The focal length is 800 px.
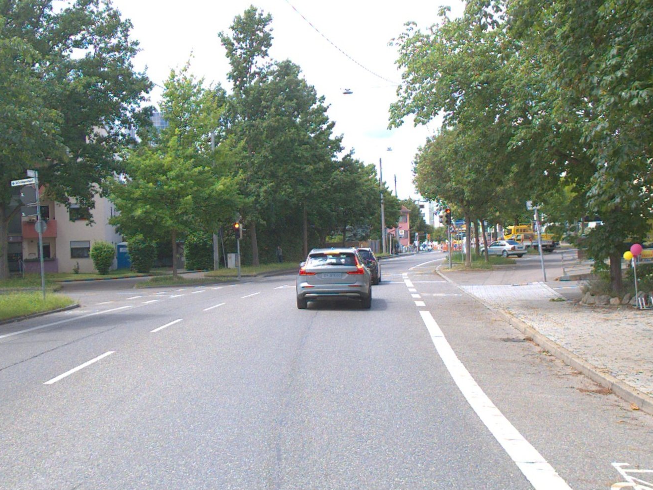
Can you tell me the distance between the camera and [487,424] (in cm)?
708

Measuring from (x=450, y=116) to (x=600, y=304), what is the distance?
588cm

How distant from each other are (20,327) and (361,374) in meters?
12.0

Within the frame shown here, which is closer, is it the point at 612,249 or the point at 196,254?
the point at 612,249

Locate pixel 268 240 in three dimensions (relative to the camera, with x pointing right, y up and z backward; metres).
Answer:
(-5.13, 0.33, -70.16)

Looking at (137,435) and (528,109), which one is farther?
(528,109)

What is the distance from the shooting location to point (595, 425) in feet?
24.0

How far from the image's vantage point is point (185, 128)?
4497 centimetres

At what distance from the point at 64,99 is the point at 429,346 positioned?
110 feet

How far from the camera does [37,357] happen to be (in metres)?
12.0

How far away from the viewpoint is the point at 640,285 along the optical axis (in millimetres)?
20318

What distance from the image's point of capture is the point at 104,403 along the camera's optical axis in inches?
313

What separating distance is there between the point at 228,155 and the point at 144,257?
15.1m

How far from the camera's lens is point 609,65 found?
10.7 meters

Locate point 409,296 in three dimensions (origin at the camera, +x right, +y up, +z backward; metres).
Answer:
(2.47, -1.47, -24.00)

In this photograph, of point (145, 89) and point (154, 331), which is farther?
point (145, 89)

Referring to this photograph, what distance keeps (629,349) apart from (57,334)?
1059 cm

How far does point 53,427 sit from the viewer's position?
684 cm

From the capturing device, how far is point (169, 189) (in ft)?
134

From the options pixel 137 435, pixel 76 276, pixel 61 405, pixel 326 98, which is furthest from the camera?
pixel 326 98

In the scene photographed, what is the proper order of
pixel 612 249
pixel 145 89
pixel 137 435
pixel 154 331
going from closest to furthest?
pixel 137 435 < pixel 154 331 < pixel 612 249 < pixel 145 89

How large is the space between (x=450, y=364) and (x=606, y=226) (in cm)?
1040

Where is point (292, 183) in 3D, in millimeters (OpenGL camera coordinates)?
(-2468, 4280, -58019)
